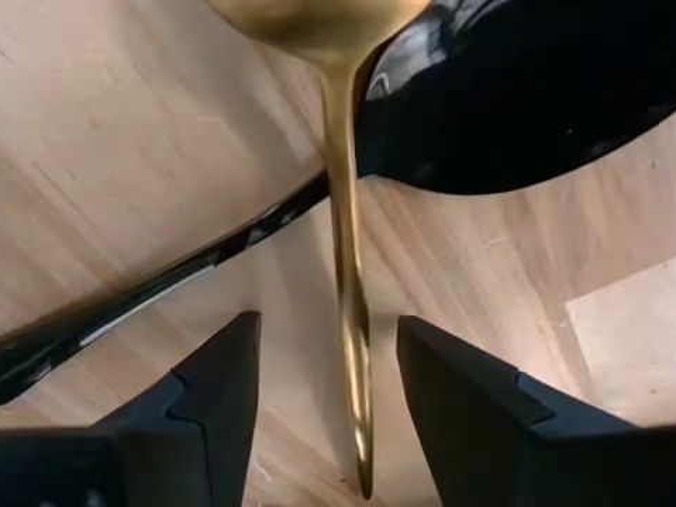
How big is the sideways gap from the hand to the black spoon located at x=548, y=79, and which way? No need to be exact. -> Close to 3 cm right.
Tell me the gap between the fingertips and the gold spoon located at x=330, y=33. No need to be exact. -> Looks like 7 cm.
